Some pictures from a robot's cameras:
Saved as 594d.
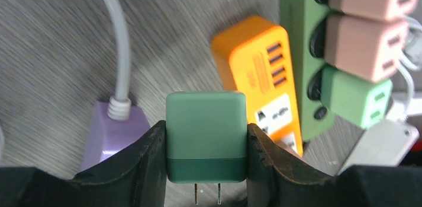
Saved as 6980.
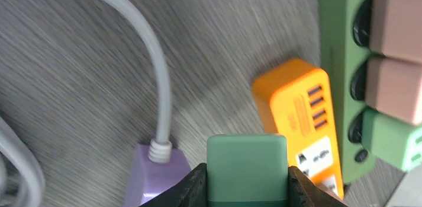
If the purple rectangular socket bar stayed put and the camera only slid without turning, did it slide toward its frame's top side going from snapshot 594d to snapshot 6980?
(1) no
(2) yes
(2)
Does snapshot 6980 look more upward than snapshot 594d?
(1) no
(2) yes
(2)
